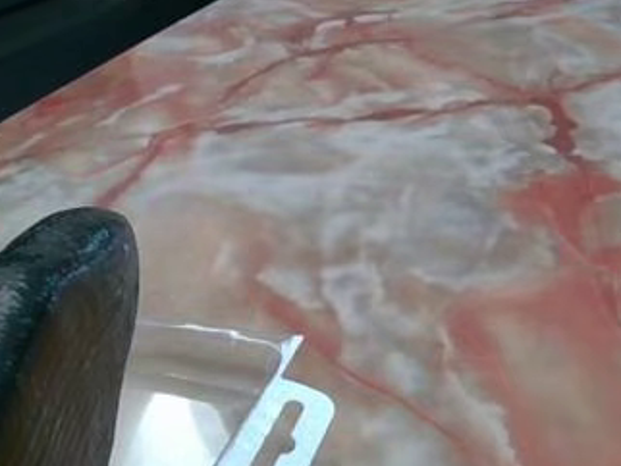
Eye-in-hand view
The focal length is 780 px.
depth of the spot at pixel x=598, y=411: 24.8 centimeters
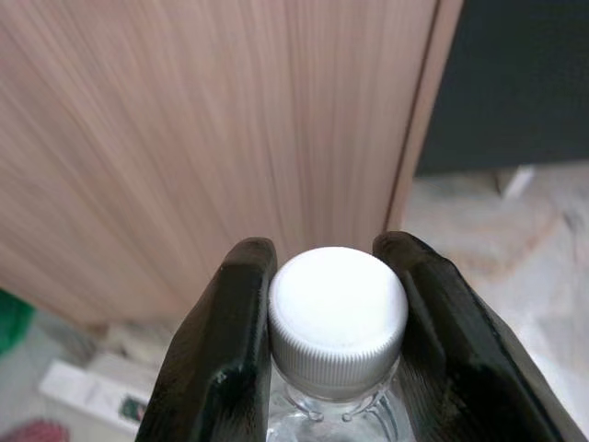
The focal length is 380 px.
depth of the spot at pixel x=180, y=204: 43.6 centimeters
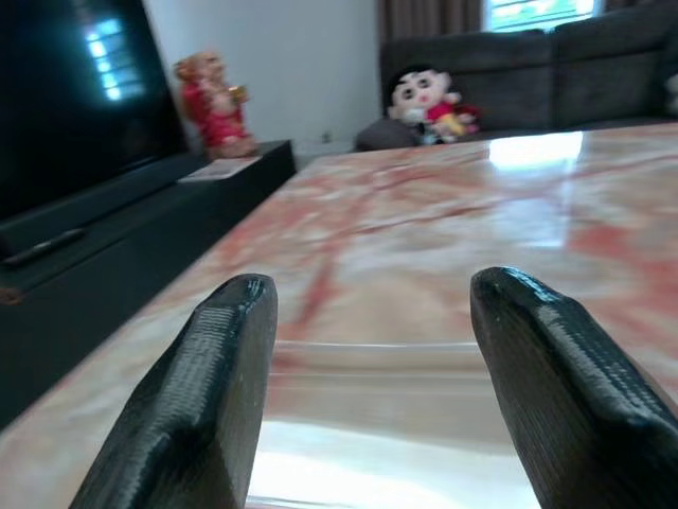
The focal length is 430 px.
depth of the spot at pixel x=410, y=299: 32.0 centimeters
